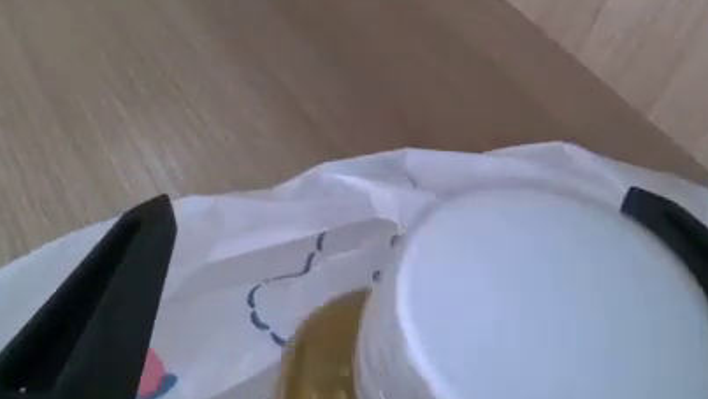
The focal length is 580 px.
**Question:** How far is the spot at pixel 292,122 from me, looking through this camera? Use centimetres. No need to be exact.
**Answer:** Approximately 29 cm.

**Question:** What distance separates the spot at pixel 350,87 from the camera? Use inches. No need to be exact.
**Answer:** Estimated at 12 in.

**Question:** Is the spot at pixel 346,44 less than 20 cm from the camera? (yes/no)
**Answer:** No

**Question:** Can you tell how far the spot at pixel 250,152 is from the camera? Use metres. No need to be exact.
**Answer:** Estimated at 0.28 m.

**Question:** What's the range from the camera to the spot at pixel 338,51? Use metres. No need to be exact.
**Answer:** Close to 0.33 m.

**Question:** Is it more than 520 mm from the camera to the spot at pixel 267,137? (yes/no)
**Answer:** No

